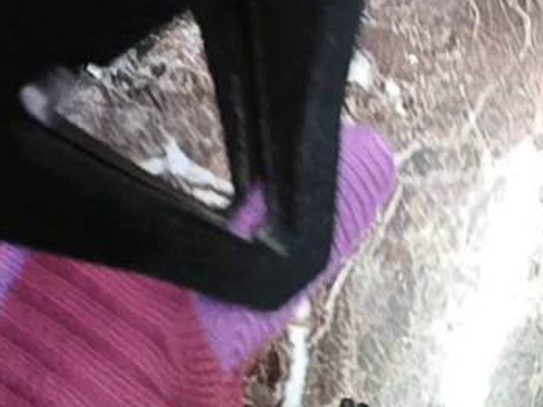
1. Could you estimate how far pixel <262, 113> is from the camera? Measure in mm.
~74 millimetres.
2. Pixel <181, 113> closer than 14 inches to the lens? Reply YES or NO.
YES.
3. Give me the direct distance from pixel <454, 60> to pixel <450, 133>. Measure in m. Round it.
~0.03 metres.
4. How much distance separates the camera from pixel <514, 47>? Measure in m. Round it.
~0.16 metres.
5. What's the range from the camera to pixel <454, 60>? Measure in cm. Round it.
~16 centimetres.
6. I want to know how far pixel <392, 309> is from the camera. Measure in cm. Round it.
~15 centimetres.
